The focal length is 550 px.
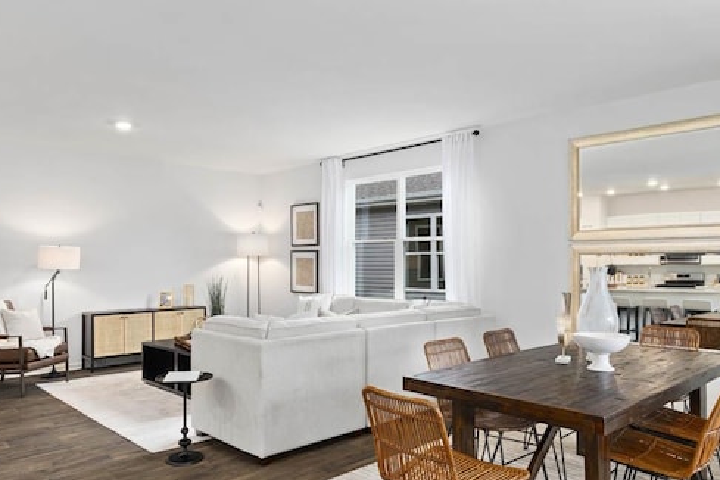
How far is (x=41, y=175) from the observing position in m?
6.74

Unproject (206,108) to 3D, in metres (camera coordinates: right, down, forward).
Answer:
(-1.42, -1.22, 5.12)

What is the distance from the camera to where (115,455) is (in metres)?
3.79

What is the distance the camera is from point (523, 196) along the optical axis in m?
5.48

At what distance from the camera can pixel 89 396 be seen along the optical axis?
5.46 m

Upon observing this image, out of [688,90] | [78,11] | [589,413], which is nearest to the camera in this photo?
[589,413]

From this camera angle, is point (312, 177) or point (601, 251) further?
point (312, 177)

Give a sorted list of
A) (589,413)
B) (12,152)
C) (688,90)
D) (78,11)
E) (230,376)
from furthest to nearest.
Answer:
(12,152) → (688,90) → (230,376) → (78,11) → (589,413)

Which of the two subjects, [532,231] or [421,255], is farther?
[421,255]

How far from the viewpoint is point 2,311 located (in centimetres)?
598

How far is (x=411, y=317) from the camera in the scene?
4.82 metres

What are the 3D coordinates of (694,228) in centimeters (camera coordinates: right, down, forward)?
(267, -9, 442)

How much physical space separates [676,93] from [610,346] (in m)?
2.78

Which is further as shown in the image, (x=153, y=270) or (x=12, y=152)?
(x=153, y=270)

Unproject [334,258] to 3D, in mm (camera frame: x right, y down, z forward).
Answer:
(-336, 249, 7333)

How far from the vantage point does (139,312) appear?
7.07 meters

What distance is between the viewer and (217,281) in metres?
8.37

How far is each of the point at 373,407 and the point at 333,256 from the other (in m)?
5.24

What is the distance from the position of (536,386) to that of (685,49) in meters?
2.68

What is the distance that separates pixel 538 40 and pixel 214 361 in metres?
3.13

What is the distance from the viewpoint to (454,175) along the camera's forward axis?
19.6 feet

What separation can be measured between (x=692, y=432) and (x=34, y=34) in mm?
4461

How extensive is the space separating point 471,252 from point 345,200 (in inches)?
87.1
